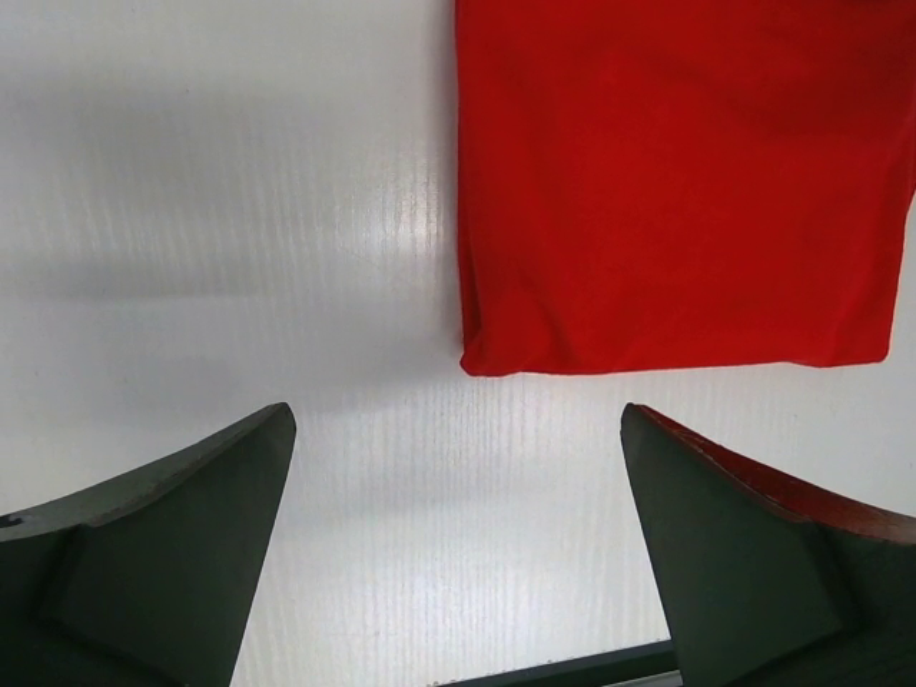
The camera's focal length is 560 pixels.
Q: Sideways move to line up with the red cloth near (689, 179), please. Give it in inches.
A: Looks like 3.3 in to the right.
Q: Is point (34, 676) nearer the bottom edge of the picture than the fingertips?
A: Yes.
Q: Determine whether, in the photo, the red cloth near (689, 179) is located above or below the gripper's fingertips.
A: In the photo, the red cloth near (689, 179) is above the gripper's fingertips.
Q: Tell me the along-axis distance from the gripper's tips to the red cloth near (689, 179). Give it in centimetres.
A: 8.7 cm or so.
